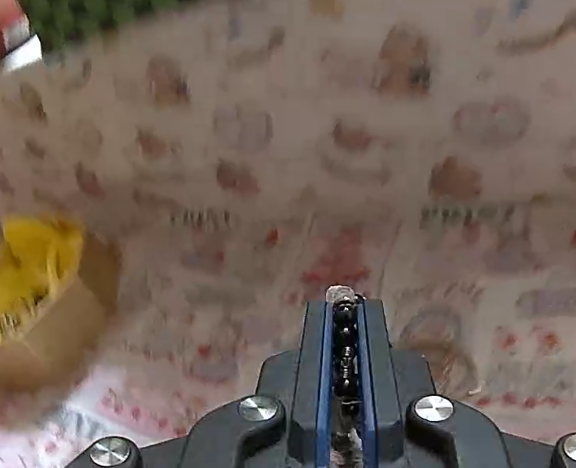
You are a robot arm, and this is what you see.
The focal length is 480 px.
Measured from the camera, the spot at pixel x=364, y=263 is 9.6 inches away.
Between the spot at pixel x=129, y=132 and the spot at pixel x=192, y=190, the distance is 2.3 inches.
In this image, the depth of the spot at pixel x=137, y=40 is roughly 9.5 inches.
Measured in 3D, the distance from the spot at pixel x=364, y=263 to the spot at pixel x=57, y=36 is 8.2 inches.
